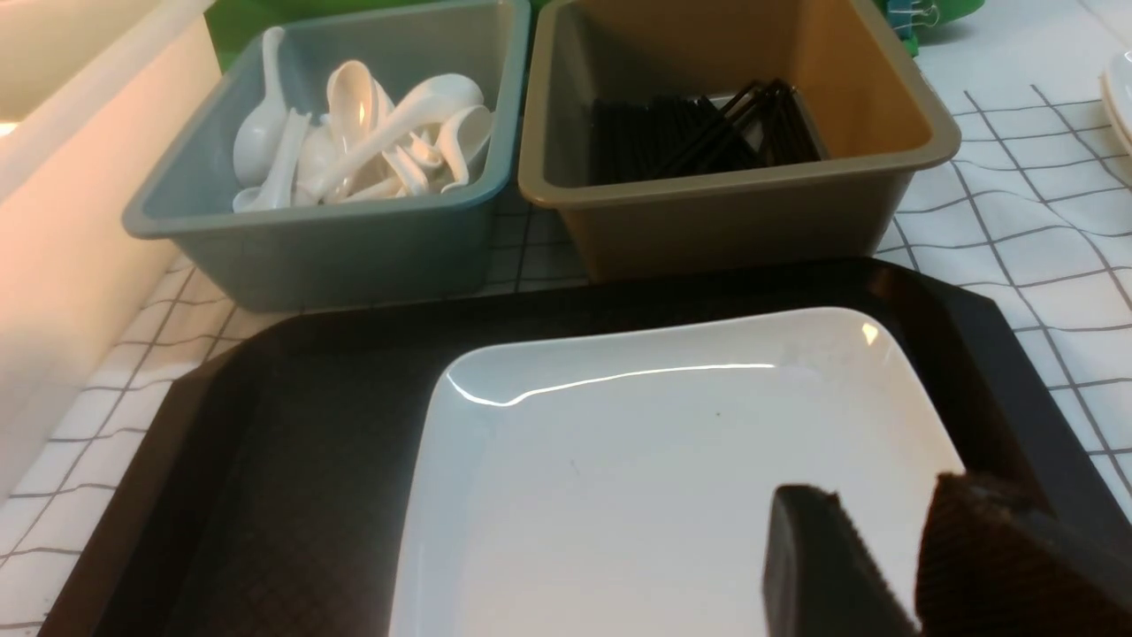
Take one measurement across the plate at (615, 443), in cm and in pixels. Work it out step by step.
Physical size ≈ 25.6 cm
Edge pixels: (406, 516), (955, 451)
Size in pixels = √((955 − 406)² + (516 − 451)²) = 553 px
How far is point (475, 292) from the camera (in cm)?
53.8
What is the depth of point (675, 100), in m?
0.699
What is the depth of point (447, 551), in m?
0.376
